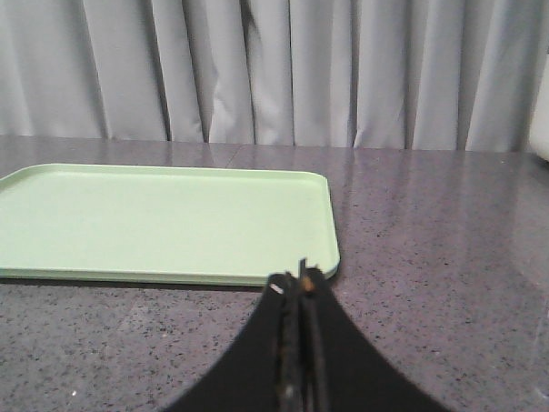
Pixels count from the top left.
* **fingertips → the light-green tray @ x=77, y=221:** 0.373 m
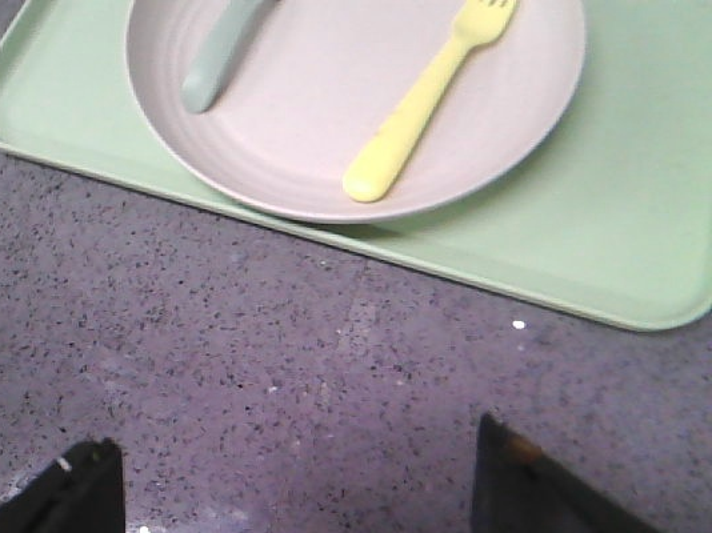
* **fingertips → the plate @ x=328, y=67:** 0.278 m
